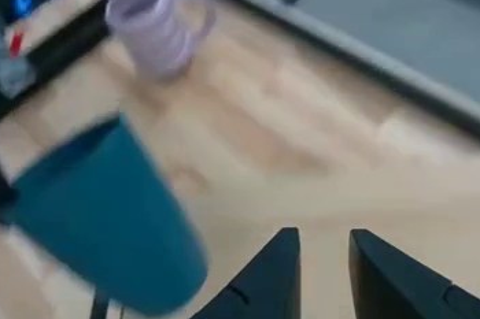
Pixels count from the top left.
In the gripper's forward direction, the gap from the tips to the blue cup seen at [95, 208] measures 3.7 in.
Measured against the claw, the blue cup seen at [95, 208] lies left.
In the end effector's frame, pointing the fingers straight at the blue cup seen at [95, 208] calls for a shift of 4.1 in to the left and 1.3 in down.
